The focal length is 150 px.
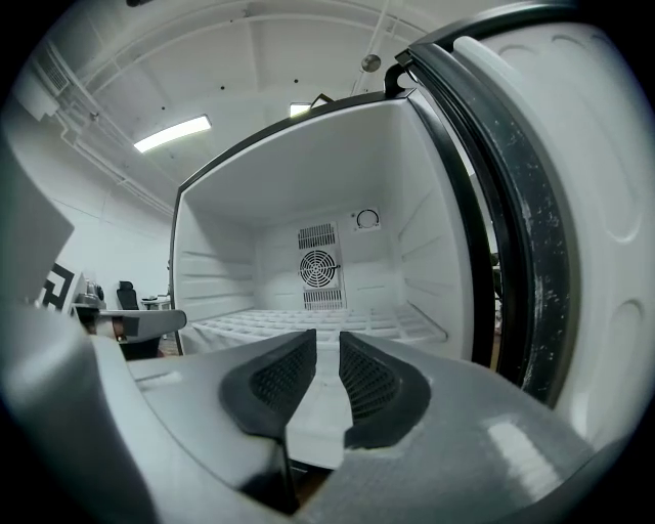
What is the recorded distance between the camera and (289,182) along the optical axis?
240 millimetres

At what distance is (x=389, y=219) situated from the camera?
293 millimetres

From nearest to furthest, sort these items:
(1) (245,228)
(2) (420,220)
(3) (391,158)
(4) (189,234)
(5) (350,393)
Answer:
1. (5) (350,393)
2. (2) (420,220)
3. (3) (391,158)
4. (4) (189,234)
5. (1) (245,228)

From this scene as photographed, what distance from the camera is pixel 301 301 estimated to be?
1.135 feet

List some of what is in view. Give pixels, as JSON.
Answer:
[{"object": "shelf", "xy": [306, 321]}]

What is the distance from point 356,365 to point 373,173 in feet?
0.835

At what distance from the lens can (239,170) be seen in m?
0.193

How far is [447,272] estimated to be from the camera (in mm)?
107

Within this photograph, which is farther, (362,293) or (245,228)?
(245,228)

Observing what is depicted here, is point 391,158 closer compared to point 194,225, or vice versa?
point 391,158

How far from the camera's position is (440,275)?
0.120 meters

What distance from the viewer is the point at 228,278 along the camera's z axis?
0.300 meters

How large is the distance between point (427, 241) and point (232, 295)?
36.2 cm

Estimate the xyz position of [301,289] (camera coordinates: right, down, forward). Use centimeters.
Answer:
(-5.9, 7.6, 34.7)

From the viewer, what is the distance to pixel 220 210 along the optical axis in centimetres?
27.5

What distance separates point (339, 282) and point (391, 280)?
0.107 meters

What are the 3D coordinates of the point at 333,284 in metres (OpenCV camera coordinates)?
(0.013, 0.060, 0.327)

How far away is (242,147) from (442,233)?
0.818 feet
